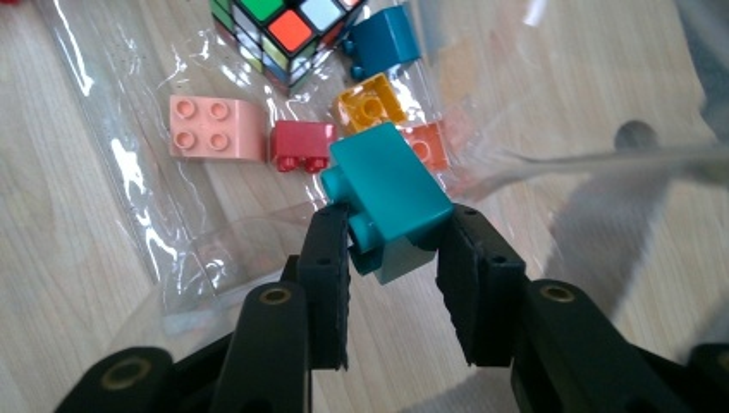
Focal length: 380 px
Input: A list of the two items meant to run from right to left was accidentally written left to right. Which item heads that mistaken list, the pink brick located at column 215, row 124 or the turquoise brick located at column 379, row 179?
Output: the pink brick
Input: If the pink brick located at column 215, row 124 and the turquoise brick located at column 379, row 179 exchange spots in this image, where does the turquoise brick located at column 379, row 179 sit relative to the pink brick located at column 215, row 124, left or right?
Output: left
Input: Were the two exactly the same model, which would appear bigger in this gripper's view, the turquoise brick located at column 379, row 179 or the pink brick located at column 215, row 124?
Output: the turquoise brick
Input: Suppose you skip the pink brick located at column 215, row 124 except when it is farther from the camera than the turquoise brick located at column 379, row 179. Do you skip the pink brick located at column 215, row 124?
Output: no
